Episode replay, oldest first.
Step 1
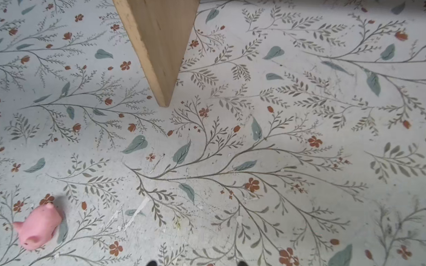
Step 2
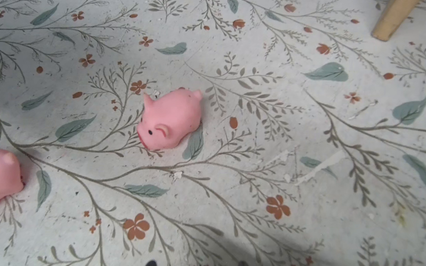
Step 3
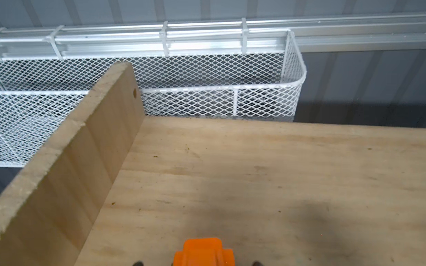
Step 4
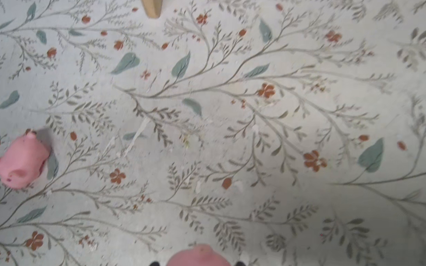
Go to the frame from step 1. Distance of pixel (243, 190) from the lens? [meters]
0.261
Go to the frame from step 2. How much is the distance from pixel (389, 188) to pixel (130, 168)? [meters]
0.167
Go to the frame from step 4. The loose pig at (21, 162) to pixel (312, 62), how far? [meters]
0.286
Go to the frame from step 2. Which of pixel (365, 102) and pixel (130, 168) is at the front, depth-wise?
pixel (130, 168)
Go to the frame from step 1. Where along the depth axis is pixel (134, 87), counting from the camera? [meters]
0.324
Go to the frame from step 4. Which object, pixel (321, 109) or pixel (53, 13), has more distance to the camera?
pixel (53, 13)
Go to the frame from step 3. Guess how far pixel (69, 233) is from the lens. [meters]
0.115
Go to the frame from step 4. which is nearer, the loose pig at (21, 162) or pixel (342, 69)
loose pig at (21, 162)
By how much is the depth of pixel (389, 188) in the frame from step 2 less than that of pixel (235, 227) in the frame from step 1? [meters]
0.093
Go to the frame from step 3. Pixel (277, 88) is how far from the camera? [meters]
0.209
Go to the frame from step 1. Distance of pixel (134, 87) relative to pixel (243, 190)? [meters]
0.199
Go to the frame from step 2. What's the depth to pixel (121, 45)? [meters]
0.210
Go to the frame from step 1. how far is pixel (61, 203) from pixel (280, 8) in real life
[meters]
0.400
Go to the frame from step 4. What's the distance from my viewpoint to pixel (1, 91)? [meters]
0.239
